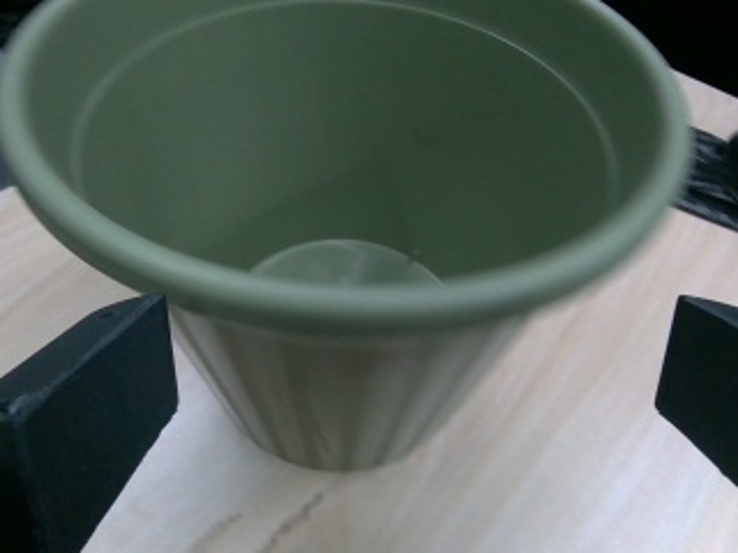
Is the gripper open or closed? It's open.
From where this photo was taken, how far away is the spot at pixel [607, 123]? 0.203 m from the camera.
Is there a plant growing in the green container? No, it's empty.
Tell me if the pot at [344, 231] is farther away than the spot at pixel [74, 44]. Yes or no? Yes.
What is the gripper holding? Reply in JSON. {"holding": null}
